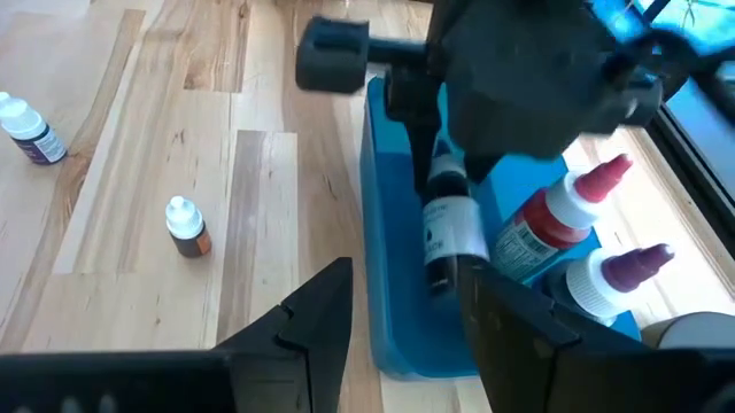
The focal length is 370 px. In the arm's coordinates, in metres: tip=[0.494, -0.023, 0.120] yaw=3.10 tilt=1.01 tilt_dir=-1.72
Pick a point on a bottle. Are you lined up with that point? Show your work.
Bottle: at (31, 133)
Where the gripper would land, going straight down: (356, 371)
Error right in the picture: about -0.197 m
Error up in the picture: about 0.109 m
Picture right, in the arm's axes = (cos(yaw), sin(yaw)) = (cos(3.10), sin(3.10)) = (-0.999, 0.042)
Picture up, in the arm's axes = (-sin(yaw), cos(yaw)) = (-0.042, -0.999)
Move = error right * picture right + error up * picture up = -0.197 * (-0.999, 0.042) + 0.109 * (-0.042, -0.999) = (0.192, -0.117) m
Target = tip + move = (0.494, -0.023) + (0.192, -0.117) = (0.686, -0.140) m
Distance to move = sqrt(0.192^2 + (-0.117)^2) = 0.225 m
Lined up (within 0.02 m)? 0.225 >= 0.02, so no
